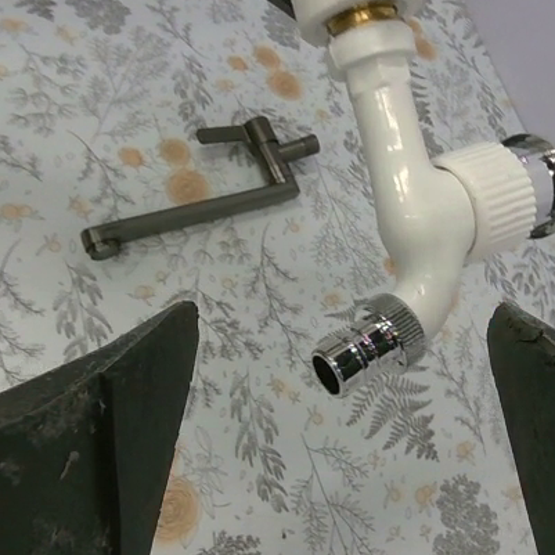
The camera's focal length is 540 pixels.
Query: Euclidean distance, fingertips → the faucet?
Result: 46 mm away.
